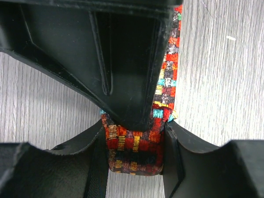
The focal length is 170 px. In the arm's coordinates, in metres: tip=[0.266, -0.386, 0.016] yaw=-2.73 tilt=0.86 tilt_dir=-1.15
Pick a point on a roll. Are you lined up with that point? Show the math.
Roll: at (134, 156)
Where the gripper would land, going straight down: (137, 114)
Gap right in the picture ≈ -0.001 m
Gap up in the picture ≈ -0.020 m
Picture right, in the arm's axes = (cos(yaw), sin(yaw)) = (cos(-2.73), sin(-2.73)) = (-0.916, -0.400)
Picture up, in the arm's axes = (-sin(yaw), cos(yaw)) = (0.400, -0.916)
Move = gap right · picture right + gap up · picture up = -0.001 · (-0.916, -0.400) + (-0.020) · (0.400, -0.916) = (-0.007, 0.019) m
Target = tip + move = (0.266, -0.386) + (-0.007, 0.019) = (0.259, -0.367) m
Length of the move = √((-0.007)² + 0.019²) = 0.02025 m
Lined up (within 0.02 m)? 0.02025 ≥ 0.02, so no
